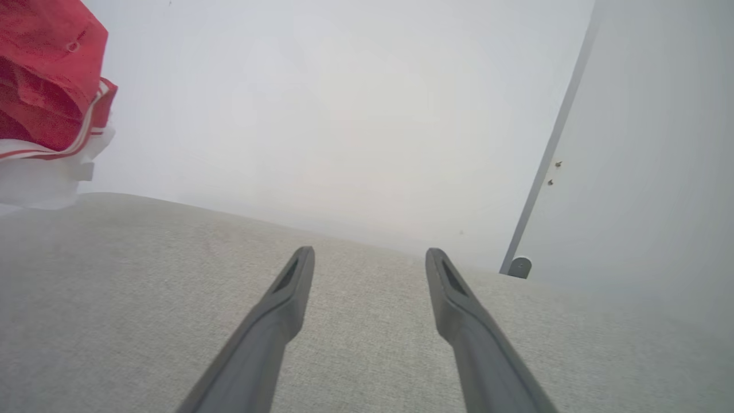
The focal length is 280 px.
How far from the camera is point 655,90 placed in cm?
44.9

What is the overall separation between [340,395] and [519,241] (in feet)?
1.784

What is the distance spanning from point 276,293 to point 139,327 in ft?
0.802

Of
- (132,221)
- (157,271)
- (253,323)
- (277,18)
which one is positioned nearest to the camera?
(253,323)

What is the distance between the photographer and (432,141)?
0.529 meters

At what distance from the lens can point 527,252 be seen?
24.98 inches

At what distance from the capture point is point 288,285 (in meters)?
0.086

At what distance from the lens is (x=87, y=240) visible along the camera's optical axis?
35.6cm

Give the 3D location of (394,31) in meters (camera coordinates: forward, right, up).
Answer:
(0.468, 0.048, 0.292)

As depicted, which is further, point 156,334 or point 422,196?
point 422,196

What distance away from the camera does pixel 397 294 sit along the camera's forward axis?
311mm

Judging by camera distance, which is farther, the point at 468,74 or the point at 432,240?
the point at 432,240

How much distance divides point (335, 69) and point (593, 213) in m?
0.581

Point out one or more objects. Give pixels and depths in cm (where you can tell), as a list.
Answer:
- round stopper [519,267]: 64.9 cm
- garment [46,74]

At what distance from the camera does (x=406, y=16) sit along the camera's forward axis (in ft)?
1.496

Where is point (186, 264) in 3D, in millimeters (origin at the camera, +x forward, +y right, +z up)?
(326, -208, -68)

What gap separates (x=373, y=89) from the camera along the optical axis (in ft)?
1.685

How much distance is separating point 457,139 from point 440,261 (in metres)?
0.467
